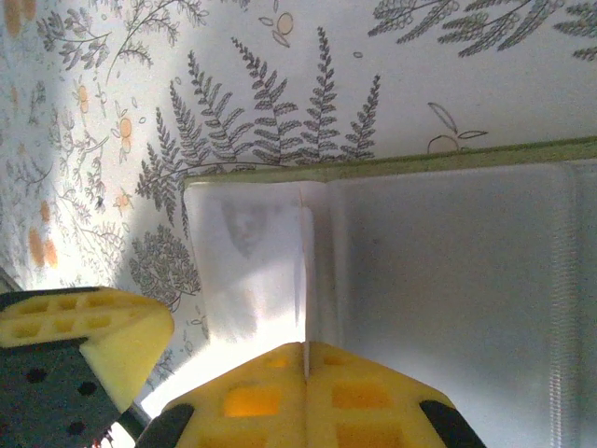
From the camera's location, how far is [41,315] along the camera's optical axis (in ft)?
0.474

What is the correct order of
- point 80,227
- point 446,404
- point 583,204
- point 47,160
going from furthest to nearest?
point 47,160 > point 80,227 > point 583,204 > point 446,404

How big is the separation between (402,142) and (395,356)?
0.222 feet

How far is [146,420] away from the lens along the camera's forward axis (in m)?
0.257

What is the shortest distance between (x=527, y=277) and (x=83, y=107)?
10.49 inches

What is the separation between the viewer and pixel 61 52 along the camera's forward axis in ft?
0.812

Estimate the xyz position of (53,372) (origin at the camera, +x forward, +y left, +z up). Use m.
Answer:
(0.127, 0.087, -0.053)

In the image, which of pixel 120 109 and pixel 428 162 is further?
pixel 120 109

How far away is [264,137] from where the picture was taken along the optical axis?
0.474 feet

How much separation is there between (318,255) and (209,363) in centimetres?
10.9

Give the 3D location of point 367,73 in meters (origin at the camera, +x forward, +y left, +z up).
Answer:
(0.114, -0.021, 0.047)

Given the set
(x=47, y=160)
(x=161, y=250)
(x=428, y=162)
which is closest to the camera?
(x=428, y=162)

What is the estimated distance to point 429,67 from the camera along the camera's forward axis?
102 millimetres

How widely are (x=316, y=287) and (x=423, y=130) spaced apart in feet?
0.203

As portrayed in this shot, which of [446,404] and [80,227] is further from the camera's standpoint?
[80,227]

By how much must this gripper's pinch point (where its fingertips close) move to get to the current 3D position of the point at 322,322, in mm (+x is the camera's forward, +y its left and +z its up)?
(36, -6, 1)

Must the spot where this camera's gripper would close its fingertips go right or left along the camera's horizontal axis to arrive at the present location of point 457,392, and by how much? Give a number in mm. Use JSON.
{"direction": "right", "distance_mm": 43}

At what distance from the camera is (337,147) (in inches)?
4.91

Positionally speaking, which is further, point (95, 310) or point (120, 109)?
point (120, 109)

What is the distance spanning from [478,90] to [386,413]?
0.083m

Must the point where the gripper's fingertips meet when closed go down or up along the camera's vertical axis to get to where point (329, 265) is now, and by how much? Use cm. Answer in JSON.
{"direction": "up", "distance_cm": 2.1}

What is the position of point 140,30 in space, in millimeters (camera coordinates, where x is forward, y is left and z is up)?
(186, 83, 100)

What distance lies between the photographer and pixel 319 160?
0.130 metres

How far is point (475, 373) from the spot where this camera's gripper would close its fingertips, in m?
0.048

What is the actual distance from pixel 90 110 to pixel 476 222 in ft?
0.791

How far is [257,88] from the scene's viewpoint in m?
0.143

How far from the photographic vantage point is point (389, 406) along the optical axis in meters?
0.064
